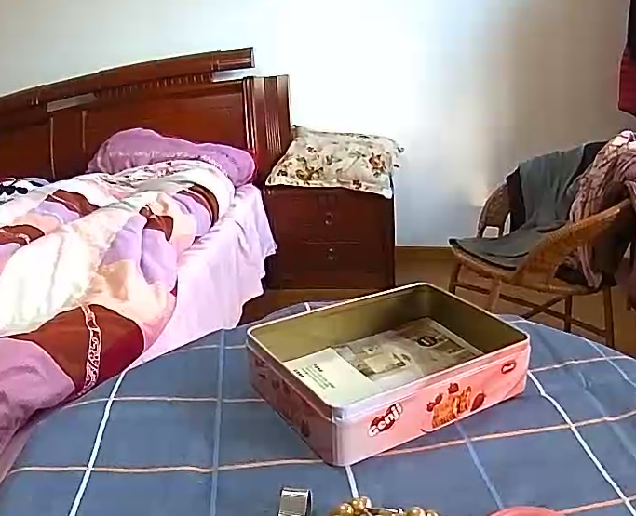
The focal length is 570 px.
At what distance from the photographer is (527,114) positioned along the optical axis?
2.58 m

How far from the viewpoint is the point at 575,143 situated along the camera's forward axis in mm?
2600

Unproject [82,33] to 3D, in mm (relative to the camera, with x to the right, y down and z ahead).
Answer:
(-1086, -1201, 2560)

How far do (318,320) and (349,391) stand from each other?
3.10 inches

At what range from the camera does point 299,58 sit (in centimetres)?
257.1

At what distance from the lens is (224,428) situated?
16.37 inches

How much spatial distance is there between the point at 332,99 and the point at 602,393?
91.81 inches

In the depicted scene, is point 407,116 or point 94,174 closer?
point 94,174

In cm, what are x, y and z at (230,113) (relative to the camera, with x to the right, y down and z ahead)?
(-35.5, -64.3, 244.4)

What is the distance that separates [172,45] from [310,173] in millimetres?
964

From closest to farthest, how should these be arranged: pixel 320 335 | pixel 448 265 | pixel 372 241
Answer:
pixel 320 335 < pixel 372 241 < pixel 448 265

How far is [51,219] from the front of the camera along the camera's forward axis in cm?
151.2

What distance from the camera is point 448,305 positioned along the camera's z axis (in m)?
0.54

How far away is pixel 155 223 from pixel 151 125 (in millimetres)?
1377

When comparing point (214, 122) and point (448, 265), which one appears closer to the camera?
point (214, 122)

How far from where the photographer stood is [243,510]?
0.32 metres

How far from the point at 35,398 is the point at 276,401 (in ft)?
1.27

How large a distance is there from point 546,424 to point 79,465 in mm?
352

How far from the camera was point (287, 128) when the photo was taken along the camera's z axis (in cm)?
244.9

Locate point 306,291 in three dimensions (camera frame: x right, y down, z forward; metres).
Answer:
(-0.048, 0.143, 2.446)

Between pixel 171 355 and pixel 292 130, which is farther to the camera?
pixel 292 130

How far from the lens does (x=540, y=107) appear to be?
256.5cm

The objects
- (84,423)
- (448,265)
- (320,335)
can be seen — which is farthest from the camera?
(448,265)
